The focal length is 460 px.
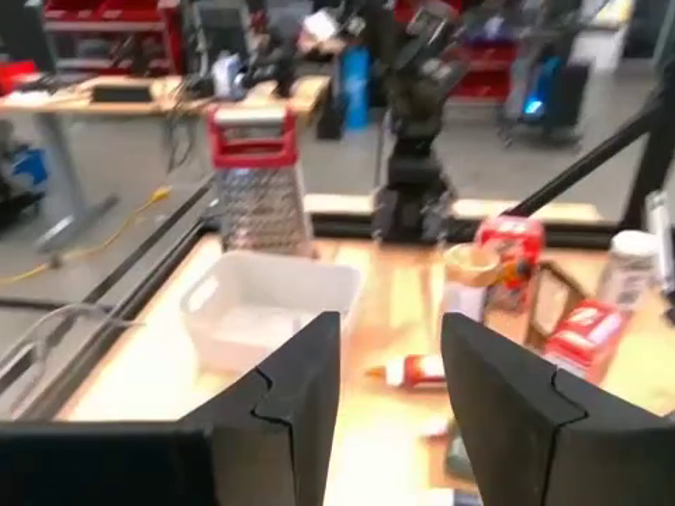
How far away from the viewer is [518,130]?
13.328 feet

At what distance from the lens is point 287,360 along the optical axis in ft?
0.259

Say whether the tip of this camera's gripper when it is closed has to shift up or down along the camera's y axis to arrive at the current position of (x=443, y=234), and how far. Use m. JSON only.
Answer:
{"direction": "up", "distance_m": 0.052}

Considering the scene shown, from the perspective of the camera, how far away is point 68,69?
13.172 feet

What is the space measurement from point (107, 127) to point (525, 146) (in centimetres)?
388.0

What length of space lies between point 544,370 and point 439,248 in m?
0.700

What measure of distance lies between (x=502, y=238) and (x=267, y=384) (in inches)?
21.14

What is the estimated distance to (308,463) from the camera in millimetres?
72

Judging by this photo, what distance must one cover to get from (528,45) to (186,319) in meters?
3.826

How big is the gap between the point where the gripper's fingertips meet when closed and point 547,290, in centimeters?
44.2

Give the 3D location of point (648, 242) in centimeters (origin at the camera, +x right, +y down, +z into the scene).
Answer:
(38.7, -1.3, 54.9)

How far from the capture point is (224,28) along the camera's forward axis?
3.538 m

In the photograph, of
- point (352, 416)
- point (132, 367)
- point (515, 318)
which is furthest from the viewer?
point (515, 318)

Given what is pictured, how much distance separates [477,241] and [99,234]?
2.638 m

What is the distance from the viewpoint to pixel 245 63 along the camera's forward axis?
2010 mm

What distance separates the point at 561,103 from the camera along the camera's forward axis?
356.0 centimetres

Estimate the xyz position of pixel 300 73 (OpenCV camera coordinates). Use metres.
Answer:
(-0.188, -0.912, 2.327)

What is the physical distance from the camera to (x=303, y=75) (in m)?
2.391

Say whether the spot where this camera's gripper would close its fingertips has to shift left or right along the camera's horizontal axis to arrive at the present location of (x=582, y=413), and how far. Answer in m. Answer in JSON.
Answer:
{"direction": "right", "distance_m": 0.019}

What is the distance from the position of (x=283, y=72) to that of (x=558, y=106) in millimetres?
2542

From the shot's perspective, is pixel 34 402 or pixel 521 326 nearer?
pixel 34 402

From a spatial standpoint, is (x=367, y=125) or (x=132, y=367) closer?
(x=132, y=367)

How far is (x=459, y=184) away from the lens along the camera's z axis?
310.9 centimetres

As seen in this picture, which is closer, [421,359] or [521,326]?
[421,359]

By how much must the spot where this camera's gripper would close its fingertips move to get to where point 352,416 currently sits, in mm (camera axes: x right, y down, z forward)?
(2, 148, 356)

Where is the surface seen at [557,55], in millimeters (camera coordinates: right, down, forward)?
(1692, -1520, 3432)

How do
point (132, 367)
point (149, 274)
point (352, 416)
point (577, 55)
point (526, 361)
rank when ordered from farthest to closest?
point (577, 55)
point (149, 274)
point (132, 367)
point (352, 416)
point (526, 361)
